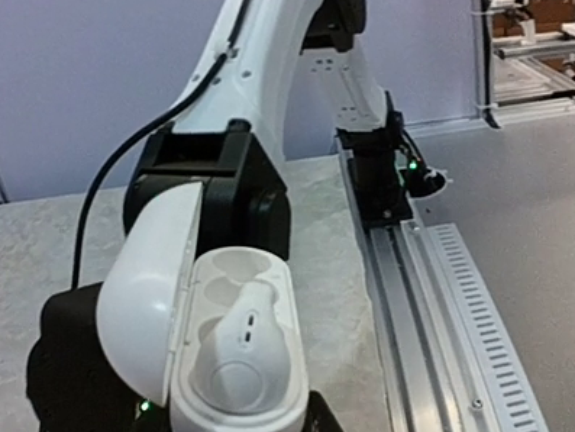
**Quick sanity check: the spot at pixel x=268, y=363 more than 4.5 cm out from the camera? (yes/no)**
yes

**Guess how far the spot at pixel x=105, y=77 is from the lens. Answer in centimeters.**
84.1 cm

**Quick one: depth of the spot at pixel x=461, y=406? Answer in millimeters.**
390 mm

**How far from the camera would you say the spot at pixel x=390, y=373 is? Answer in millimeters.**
439 mm

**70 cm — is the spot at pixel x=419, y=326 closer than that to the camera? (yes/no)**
yes

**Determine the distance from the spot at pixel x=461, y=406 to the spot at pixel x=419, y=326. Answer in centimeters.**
10.8 cm

